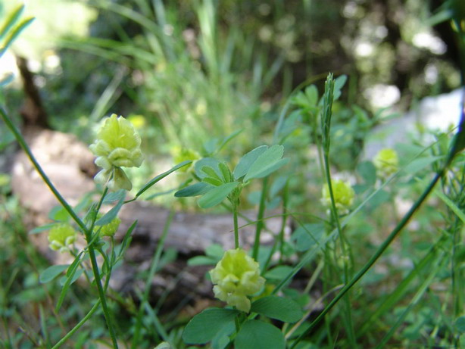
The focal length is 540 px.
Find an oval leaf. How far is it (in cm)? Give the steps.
Location: (207, 325)
Opposite edges: (183, 339), (237, 310)
Size in the image = √((237 − 183)² + (339 − 310)²) = 61 px
Actual size ≈ 1.2 cm
Depth = focal length × actual size ÷ size in the image = 540 × 1.2 ÷ 61 = 10.6 cm
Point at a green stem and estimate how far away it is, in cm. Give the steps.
Location: (372, 258)
Opposite edges: (292, 347), (444, 169)
Size in the image = √((444 − 292)² + (347 − 169)²) = 234 px
Actual size ≈ 4.2 cm
Depth = focal length × actual size ÷ size in the image = 540 × 4.2 ÷ 234 = 9.7 cm
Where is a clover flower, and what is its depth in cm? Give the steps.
Location: (117, 152)
Opposite edges: (114, 189), (119, 116)
Size in the image = √((119 − 114)² + (189 − 116)²) = 73 px
Actual size ≈ 1.4 cm
Depth = focal length × actual size ÷ size in the image = 540 × 1.4 ÷ 73 = 10.4 cm
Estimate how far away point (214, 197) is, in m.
0.10
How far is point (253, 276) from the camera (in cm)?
10.2
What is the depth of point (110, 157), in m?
0.10
